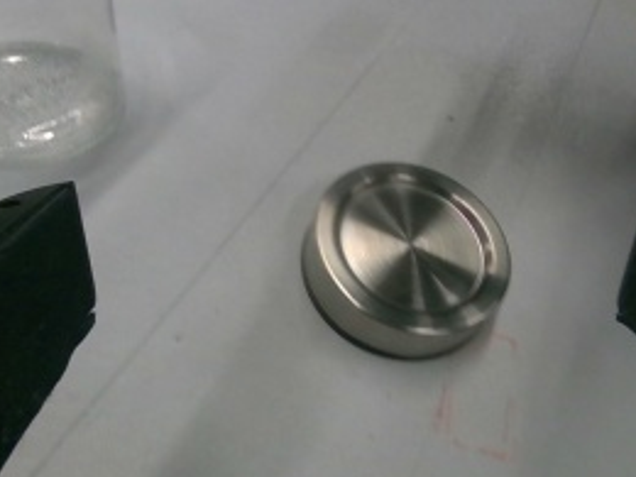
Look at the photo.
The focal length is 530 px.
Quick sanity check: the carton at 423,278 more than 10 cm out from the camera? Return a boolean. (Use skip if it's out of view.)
skip
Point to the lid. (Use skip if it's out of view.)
409,258
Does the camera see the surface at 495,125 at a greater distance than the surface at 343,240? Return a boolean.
True
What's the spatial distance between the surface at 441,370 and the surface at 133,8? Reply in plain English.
~22.0 cm
